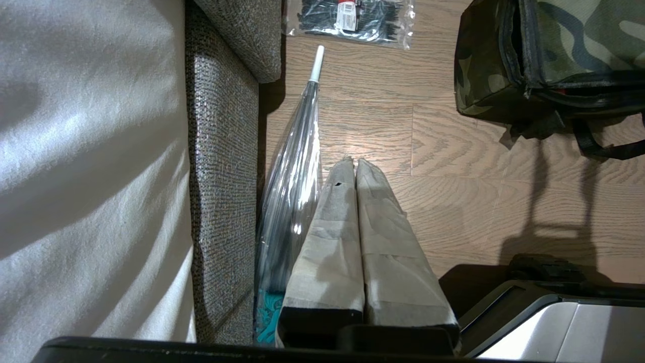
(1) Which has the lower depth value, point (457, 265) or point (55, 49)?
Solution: point (55, 49)
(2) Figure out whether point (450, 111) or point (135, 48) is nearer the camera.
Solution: point (135, 48)
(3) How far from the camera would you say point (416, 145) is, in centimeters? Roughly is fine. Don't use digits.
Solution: sixty centimetres
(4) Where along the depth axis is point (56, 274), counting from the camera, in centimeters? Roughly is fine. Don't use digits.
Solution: fourteen centimetres
